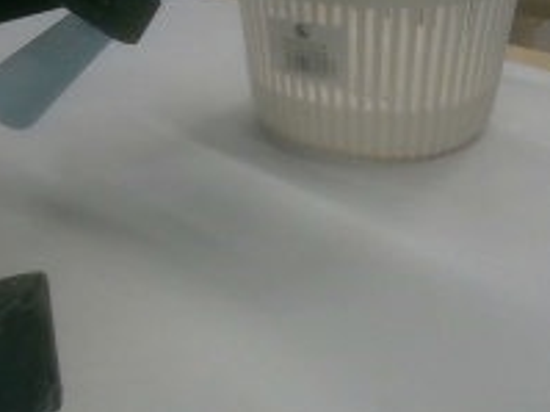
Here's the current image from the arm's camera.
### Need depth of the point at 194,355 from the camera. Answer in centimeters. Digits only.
21.9

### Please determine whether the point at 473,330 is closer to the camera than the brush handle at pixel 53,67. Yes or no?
Yes

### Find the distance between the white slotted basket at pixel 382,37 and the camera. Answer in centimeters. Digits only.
30.4

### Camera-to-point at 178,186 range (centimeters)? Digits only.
32.1

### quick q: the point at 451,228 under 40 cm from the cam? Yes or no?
Yes

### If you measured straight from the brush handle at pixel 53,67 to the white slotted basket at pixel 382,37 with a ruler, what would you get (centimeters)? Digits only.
15.7

